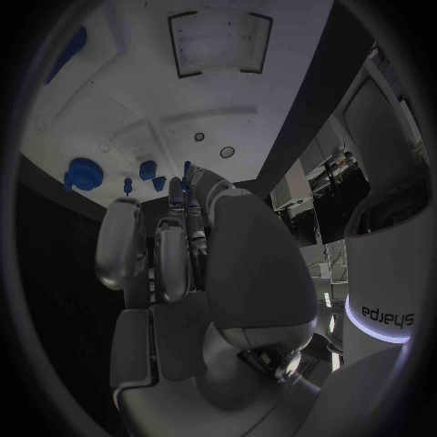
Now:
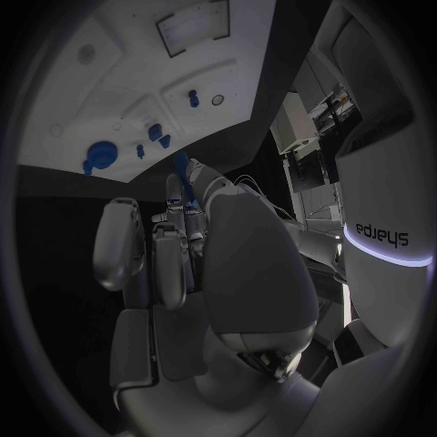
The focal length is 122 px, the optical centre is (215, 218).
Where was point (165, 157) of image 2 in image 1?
[156, 198]
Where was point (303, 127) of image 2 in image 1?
[299, 187]
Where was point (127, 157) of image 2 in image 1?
[111, 188]
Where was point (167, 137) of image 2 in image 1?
[162, 178]
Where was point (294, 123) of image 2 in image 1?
[291, 182]
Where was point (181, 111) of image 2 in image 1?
[182, 154]
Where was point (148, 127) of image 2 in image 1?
[141, 161]
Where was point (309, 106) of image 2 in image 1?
[307, 168]
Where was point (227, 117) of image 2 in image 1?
[232, 173]
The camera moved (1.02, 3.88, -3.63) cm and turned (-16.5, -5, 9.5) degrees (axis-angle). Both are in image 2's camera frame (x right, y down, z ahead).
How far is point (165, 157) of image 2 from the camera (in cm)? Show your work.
Same point in image 1: (156, 198)
Lens distortion: too large to triangulate
Estimated depth ≈ 30.0 cm
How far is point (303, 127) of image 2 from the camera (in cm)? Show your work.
Same point in image 1: (299, 187)
Lens distortion: too large to triangulate
Estimated depth ≈ 106.1 cm
